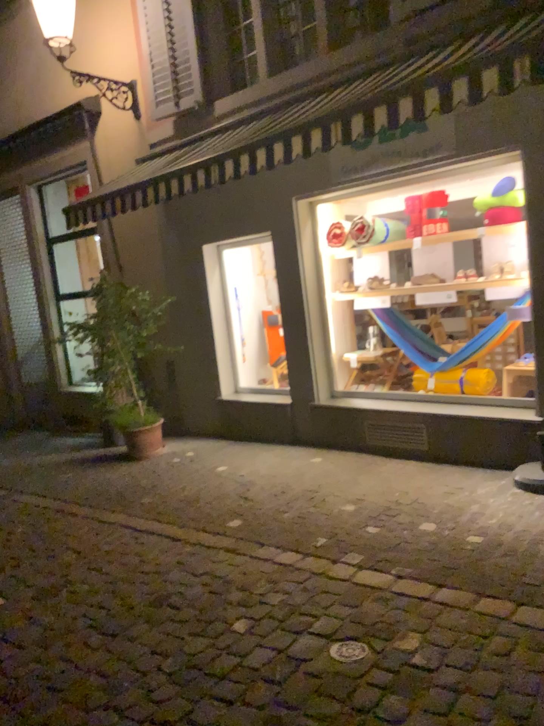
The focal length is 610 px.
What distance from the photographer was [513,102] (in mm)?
4250

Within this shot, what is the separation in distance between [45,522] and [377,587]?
2.96 metres

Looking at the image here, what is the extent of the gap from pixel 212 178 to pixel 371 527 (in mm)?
2879

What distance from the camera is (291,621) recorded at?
9.77ft

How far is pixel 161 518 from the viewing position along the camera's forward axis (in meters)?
4.65

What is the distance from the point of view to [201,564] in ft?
12.3

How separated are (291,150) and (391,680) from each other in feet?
10.6

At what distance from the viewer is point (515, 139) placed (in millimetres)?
4348

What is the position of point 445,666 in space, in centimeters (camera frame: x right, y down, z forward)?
(72, 128, 250)

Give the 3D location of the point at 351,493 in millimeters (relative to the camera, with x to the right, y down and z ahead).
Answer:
(605, 1038, 4562)

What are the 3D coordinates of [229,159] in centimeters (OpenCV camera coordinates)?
(-31, -148, 460)

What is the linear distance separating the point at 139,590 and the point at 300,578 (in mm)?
947

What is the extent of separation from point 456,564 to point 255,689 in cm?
137

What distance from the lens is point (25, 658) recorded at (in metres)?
2.95

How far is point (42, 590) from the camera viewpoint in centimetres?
371

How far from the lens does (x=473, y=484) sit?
4363mm

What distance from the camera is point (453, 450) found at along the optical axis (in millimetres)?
4969
